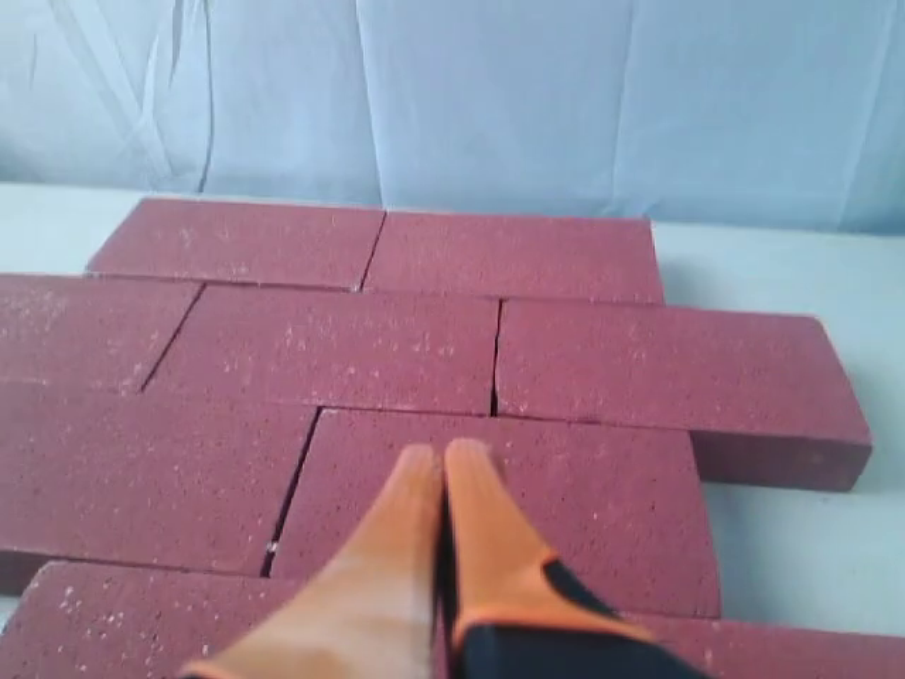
the brick at (755, 382) left-right offset from the fingertips (cm; positive means right)	21.0
the brick at (755, 382) forward distance from tips along the gripper's axis (cm)	32.2
